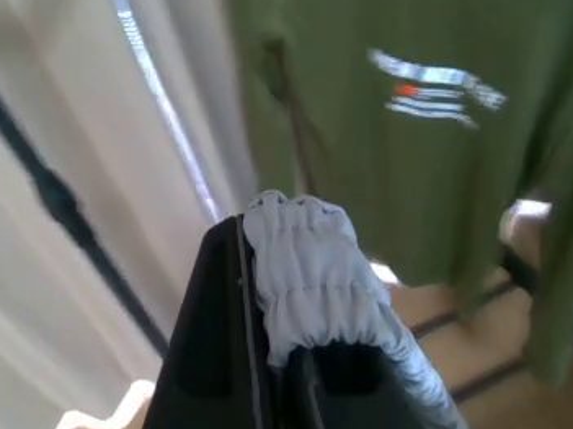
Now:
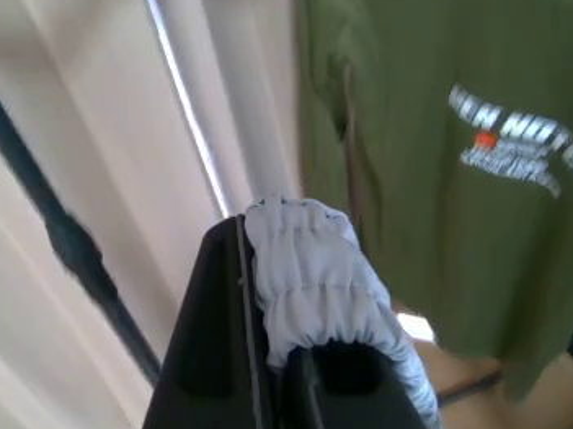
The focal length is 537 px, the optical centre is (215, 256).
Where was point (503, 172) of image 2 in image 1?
[426, 113]
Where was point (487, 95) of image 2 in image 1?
[400, 54]
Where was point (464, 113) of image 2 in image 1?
[386, 67]
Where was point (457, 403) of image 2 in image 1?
[432, 334]
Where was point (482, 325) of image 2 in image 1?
[427, 255]
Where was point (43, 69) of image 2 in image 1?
[21, 46]
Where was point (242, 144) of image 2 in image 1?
[206, 105]
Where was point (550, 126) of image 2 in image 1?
[460, 71]
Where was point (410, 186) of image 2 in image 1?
[354, 134]
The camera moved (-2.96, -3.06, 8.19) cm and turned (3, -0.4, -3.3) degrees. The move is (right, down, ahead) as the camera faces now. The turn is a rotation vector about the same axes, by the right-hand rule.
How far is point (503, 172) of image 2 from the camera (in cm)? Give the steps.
In image 1: (426, 113)
Lens distortion: small
With the camera's turn undone = (426, 113) rotated by (-3, 0.4, 3.3) degrees = (435, 155)
Parallax in x = 435 - 503 = -68 px
Pixels from centre = 435 - 215 = 220 px
Depth = (focal length × move right - pixels from centre × move ahead) / parallax = (537 × (-2.96) - 220 × 8.19) / (-68) = (-1589.52 - 1801.8) / (-68) = -3391.32 / (-68) = 49.9 cm
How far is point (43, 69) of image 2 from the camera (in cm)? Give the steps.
In image 1: (21, 46)
Lens distortion: small
With the camera's turn undone = (21, 46) rotated by (-3, 0.4, 3.3) degrees = (40, 68)
Parallax in x = 40 - 43 = -3 px, too small to triangulate
Estimated depth ≈ 59.1 cm
